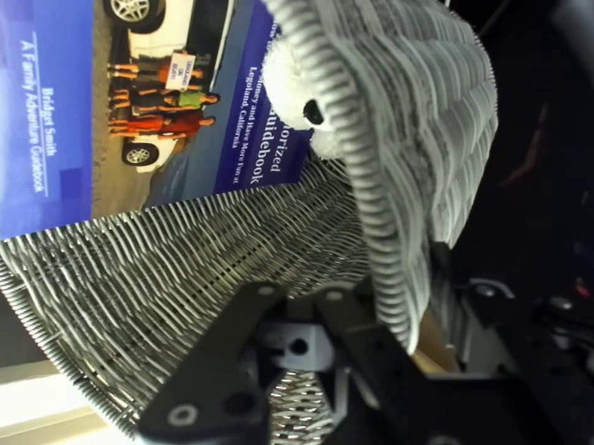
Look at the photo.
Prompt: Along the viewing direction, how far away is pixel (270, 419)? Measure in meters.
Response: roughly 0.088 m

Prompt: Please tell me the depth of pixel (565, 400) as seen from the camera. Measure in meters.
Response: roughly 0.075 m

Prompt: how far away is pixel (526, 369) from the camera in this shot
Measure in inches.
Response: roughly 3.4 in

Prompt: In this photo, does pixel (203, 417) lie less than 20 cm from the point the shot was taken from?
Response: yes

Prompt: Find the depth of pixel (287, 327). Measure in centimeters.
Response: roughly 11.1 cm

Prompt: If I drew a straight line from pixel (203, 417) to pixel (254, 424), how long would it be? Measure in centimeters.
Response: roughly 0.9 cm

